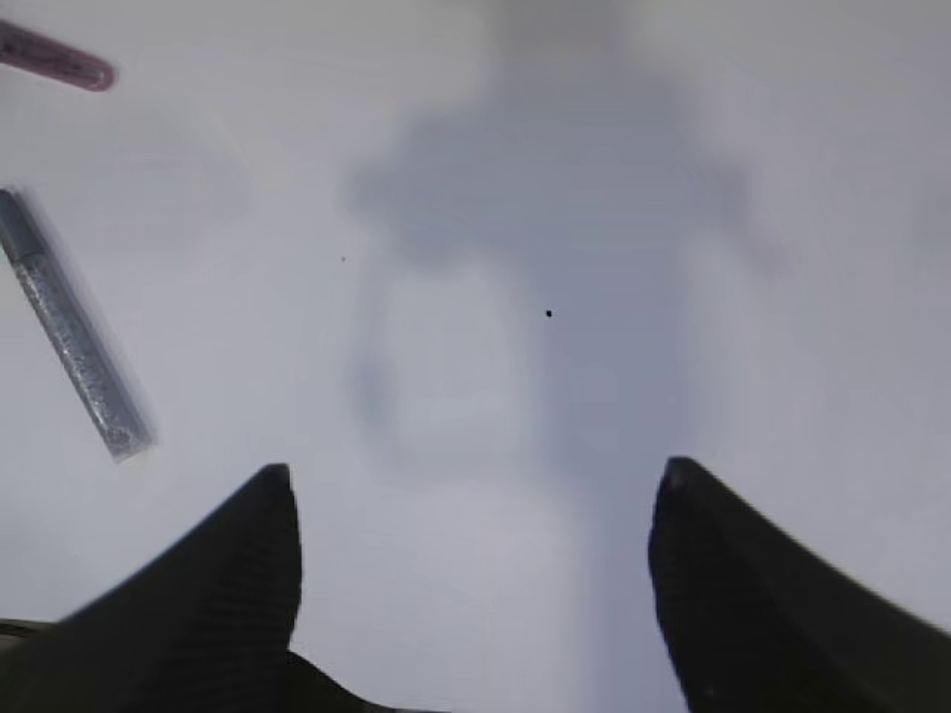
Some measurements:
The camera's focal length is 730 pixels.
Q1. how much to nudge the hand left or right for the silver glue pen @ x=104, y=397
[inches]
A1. 6.2 in to the left.

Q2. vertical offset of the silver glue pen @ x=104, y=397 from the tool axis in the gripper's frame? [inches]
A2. 3.4 in down.

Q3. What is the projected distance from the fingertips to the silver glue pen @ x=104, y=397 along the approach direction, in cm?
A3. 18.4 cm.

